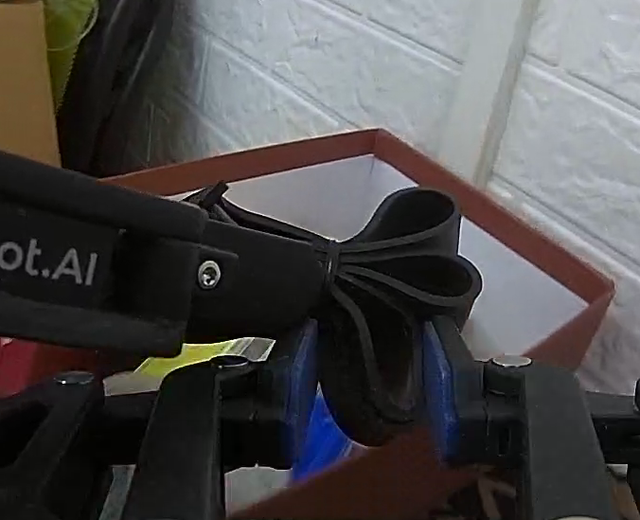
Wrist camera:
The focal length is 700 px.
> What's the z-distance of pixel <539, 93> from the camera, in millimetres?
364 millimetres
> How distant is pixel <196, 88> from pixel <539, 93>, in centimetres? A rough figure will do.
38 centimetres
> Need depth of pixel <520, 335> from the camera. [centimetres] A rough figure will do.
38 centimetres
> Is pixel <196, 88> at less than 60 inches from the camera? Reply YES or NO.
YES
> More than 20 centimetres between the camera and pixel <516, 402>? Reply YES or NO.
NO
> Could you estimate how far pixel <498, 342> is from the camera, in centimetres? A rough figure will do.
39 centimetres
